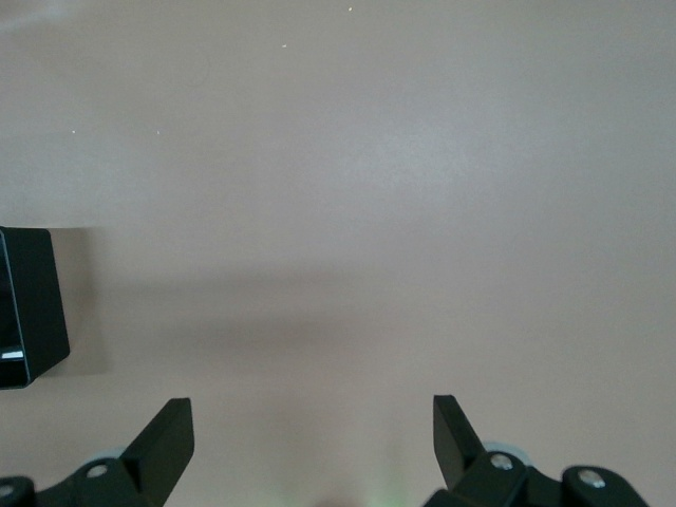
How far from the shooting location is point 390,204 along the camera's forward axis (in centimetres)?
65.0

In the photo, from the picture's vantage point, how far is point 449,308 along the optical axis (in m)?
0.667

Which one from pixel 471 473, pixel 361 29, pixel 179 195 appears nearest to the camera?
pixel 471 473

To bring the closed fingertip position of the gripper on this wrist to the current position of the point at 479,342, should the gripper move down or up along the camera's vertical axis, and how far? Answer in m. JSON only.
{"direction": "down", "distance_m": 0.085}

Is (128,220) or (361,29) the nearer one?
(361,29)

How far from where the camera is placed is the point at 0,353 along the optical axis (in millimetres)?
588

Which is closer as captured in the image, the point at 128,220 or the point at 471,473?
the point at 471,473

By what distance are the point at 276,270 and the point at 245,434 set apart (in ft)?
0.968

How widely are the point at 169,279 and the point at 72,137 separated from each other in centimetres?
27.6

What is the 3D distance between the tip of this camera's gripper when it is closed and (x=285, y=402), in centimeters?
57.4

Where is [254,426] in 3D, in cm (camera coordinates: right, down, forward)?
(-15.0, 29.6, 70.5)

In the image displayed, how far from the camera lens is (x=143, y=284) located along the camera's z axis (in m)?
0.682

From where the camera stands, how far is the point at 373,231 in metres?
0.657

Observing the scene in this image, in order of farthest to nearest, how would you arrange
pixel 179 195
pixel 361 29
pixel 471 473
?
pixel 179 195 → pixel 361 29 → pixel 471 473

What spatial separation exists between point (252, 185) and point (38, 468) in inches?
25.28

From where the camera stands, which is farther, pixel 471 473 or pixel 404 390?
pixel 404 390

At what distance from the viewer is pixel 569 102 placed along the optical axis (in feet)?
2.035

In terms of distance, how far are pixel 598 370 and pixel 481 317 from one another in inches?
8.48

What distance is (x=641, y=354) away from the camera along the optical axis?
66.3 cm

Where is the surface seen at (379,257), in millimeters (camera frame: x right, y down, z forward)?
(63, 3, 662)

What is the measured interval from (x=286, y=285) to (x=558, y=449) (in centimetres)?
53.7

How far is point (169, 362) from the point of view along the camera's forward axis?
2.288 feet

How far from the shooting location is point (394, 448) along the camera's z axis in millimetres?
701

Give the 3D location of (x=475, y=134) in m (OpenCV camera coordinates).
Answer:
(0.210, -0.187, 0.632)

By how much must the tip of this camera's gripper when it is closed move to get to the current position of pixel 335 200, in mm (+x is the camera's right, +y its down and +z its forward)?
(2, -147, 489)

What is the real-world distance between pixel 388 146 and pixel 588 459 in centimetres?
62.7

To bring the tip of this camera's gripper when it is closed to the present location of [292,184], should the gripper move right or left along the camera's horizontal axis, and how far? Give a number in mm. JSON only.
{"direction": "left", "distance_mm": 67}
